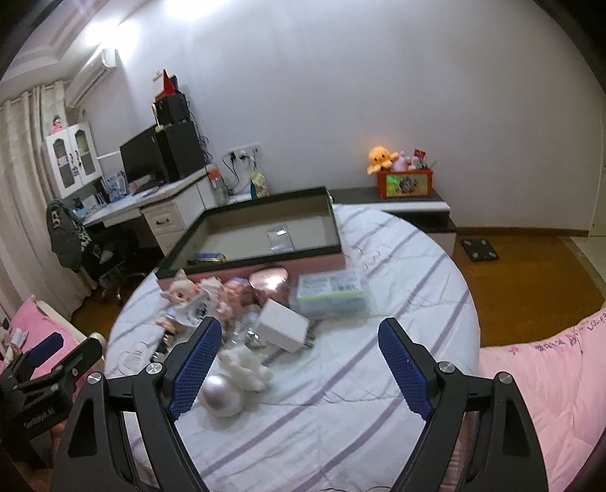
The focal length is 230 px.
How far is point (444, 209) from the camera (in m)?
1.05
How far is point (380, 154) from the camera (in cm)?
116.0
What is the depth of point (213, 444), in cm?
15.0
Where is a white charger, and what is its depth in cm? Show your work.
Location: (278, 325)
Edge pixels: (259, 315), (305, 339)
Size in the image = √((305 - 259)² + (339 - 315)²) = 52 px
Actual size ≈ 5.2 cm
Depth = focal length · actual size / size in the image = 230 · 5.2 / 52 = 23.0 cm
